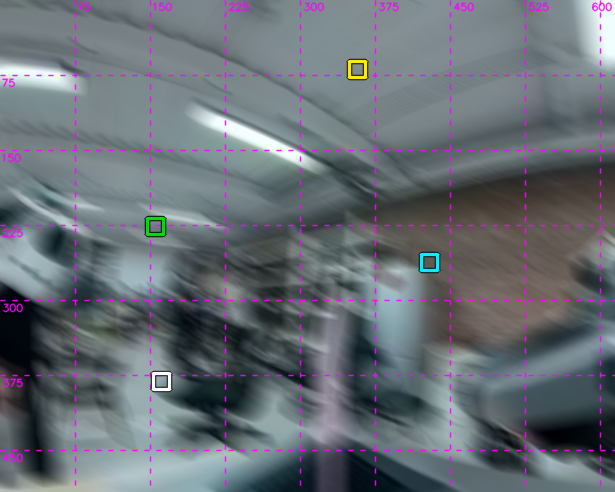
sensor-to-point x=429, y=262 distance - 2.9 m
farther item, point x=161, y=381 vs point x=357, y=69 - Point x=161, y=381
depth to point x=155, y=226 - 5.7 m
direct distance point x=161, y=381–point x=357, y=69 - 3.9 m
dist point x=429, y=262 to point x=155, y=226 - 5.6 m
